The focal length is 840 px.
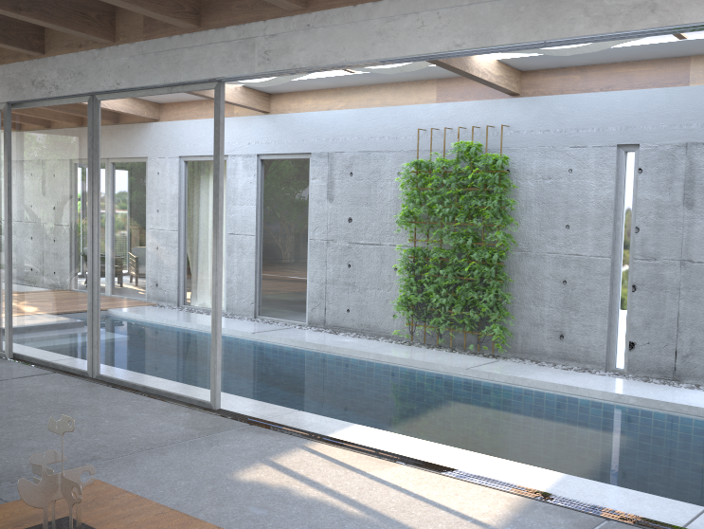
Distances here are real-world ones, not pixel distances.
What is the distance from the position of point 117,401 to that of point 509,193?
4.97 metres

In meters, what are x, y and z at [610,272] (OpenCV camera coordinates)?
(2.83, 0.09, 9.10)

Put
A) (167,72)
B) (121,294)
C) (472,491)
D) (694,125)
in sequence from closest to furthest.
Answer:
(472,491)
(167,72)
(121,294)
(694,125)

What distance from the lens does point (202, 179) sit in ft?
23.3

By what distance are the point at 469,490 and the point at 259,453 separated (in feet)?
5.08

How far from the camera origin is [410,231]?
1064cm

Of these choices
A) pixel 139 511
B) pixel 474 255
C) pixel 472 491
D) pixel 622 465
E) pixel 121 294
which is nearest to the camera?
pixel 139 511

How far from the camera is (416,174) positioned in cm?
1056

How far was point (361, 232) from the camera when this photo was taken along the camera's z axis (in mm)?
11382

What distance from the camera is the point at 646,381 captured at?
8693 millimetres

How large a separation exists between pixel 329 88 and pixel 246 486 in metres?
7.65

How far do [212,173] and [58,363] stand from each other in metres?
3.06

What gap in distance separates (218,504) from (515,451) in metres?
2.45

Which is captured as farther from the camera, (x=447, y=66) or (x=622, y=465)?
(x=447, y=66)

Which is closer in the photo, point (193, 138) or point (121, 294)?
point (193, 138)

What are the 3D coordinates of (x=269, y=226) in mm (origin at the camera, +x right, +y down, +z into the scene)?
(-1232, -574, 12638)

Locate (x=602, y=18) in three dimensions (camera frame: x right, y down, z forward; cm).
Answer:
(139, -136, 464)

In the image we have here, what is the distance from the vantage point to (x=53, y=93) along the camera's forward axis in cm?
830

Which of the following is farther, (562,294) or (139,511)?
(562,294)

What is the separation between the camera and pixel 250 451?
19.5 ft

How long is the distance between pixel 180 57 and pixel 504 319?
4.83 metres

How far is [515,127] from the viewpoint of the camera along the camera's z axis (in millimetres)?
9796

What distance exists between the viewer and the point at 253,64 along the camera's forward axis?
21.2 ft
